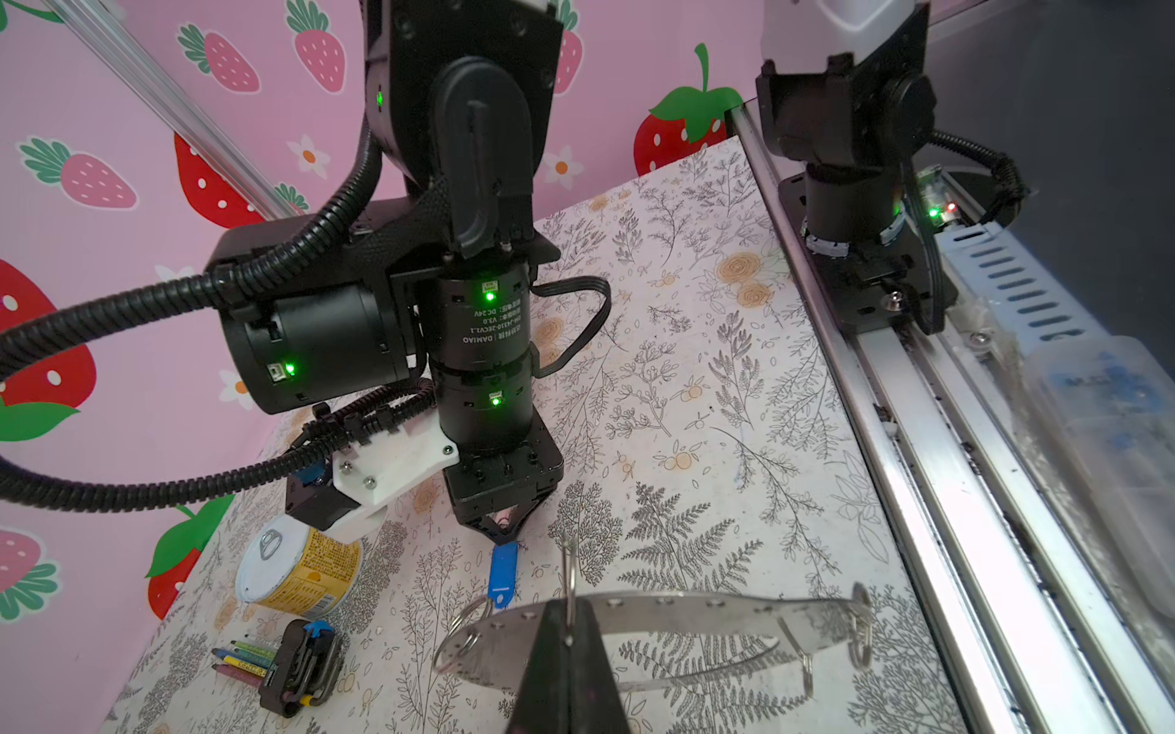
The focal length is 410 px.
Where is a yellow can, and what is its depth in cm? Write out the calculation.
Location: (299, 569)
Edges: (246, 551), (349, 589)
Span in the image = sqrt((349 - 246)^2 + (589 - 551)^2) = 110 px
Physical span ≈ 9.6 cm
Distance = focal length * physical span / span in the image = 410 * 9.6 / 110 = 35.8 cm
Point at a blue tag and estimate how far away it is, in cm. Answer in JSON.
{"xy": [503, 561], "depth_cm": 31.2}
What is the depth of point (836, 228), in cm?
32.3
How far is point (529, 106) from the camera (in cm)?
15.0
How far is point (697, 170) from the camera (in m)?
0.512
